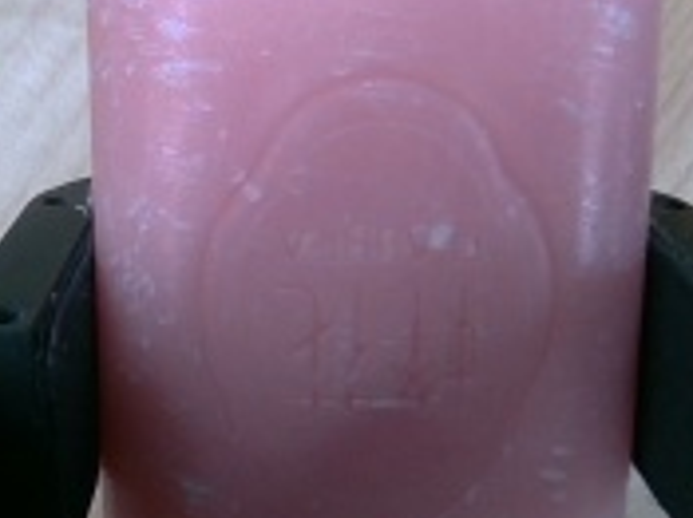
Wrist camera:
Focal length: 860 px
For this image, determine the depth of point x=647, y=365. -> Maybe 0.086 m.
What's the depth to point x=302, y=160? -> I'd say 0.074 m.
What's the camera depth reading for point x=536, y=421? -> The camera is 0.080 m from point x=536, y=421.
